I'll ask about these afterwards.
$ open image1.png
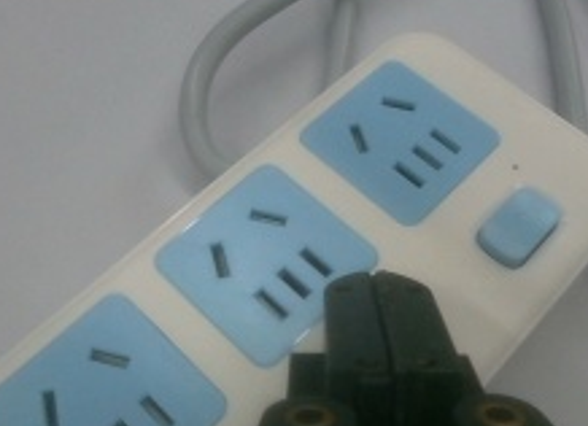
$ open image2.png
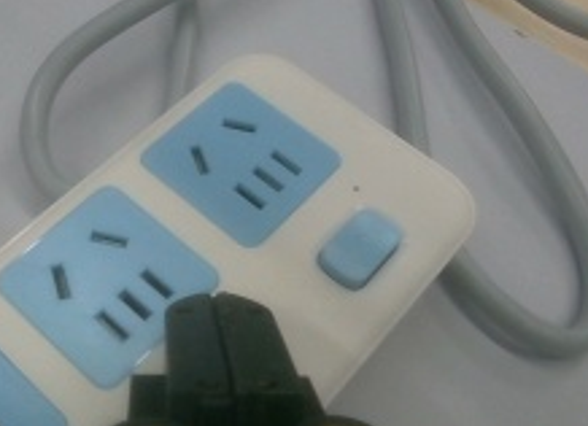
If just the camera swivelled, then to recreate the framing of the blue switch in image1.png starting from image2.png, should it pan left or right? left
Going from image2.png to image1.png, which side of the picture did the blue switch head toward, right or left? right
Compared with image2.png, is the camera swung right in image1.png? no
